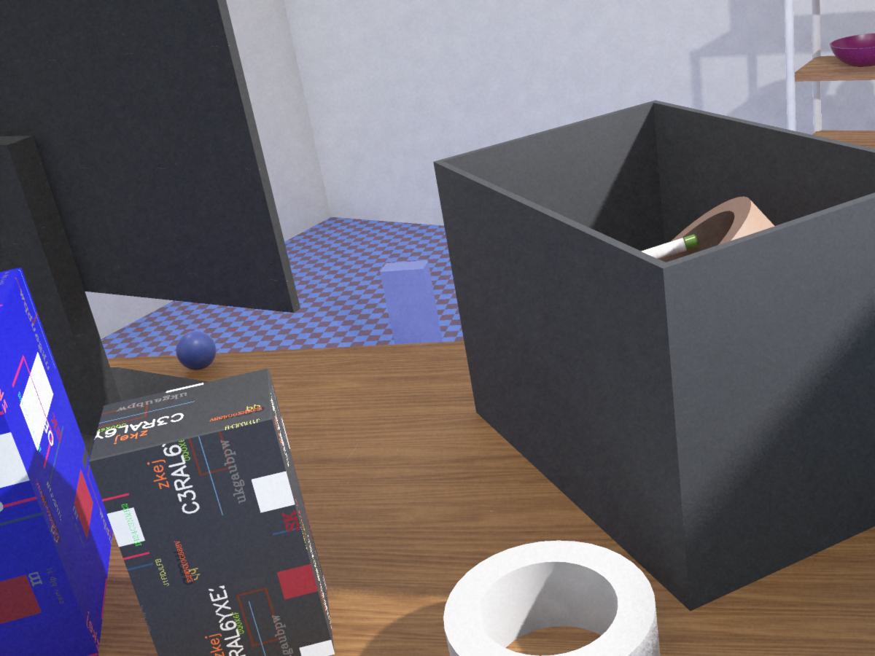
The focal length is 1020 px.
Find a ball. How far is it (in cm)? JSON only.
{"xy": [195, 350], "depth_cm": 101.0}
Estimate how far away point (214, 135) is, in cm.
71.1
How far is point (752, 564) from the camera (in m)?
0.609
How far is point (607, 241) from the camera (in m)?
0.558
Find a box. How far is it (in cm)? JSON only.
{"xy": [213, 520], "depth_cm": 56.7}
